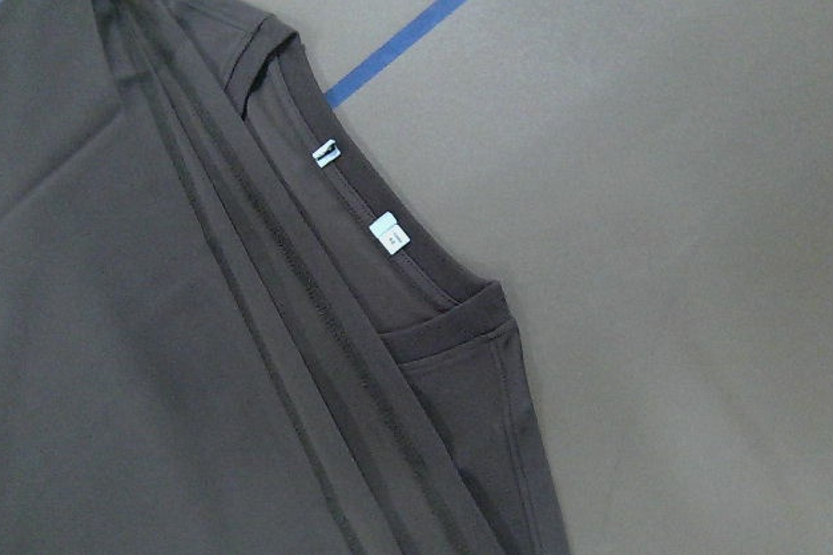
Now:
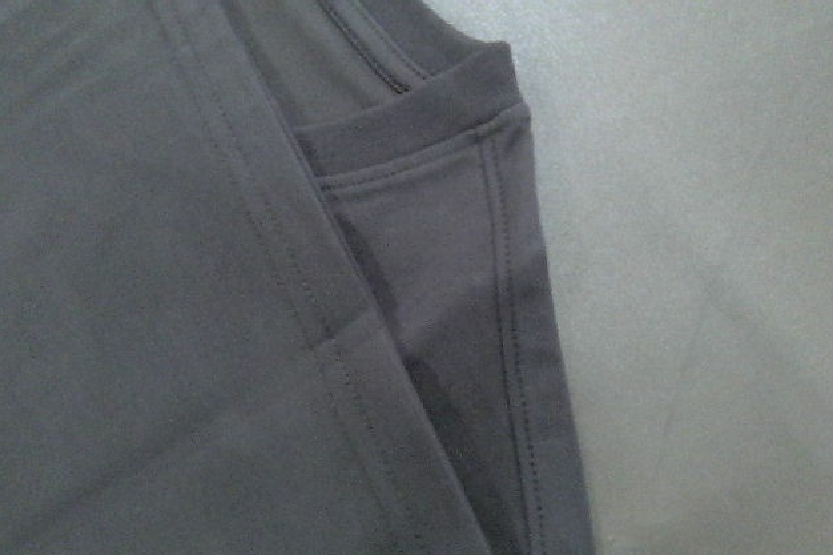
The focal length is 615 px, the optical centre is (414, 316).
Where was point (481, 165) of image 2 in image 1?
[490, 355]
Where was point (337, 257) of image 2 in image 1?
[415, 412]
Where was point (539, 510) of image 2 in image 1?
[540, 548]
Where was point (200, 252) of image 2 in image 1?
[337, 411]
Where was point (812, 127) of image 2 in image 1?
[682, 325]
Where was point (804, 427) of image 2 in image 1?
[682, 500]
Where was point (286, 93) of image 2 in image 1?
[374, 315]
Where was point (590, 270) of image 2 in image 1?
[558, 415]
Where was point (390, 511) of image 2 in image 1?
[460, 551]
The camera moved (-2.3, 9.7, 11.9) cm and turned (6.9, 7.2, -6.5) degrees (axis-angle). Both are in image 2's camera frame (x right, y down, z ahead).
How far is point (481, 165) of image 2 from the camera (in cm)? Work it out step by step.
Match in image 1: (490, 355)
Lens distortion: small
Corrected for the turn = (490, 355) rotated by (-6.9, -7.2, 6.5) degrees = (404, 434)
Disparity in y = 434 - 165 = 269 px
Pixels from centre = 434 - 316 = 118 px
Depth = (focal length * move down - pixels from centre * move ahead) / disparity = (615 * 9.7 - 118 * 11.9) / 269 = (5965.5 - 1404.2) / 269 = 4561.3 / 269 = 17.0 cm
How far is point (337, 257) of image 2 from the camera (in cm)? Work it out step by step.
Match in image 1: (415, 412)
Lens distortion: small
Corrected for the turn = (415, 412) rotated by (-6.9, -7.2, 6.5) degrees = (321, 486)
Disparity in y = 486 - 257 = 229 px
Pixels from centre = 486 - 316 = 170 px
Depth = (focal length * move down - pixels from centre * move ahead) / disparity = (615 * 9.7 - 170 * 11.9) / 229 = (5965.5 - 2023) / 229 = 3942.5 / 229 = 17.2 cm
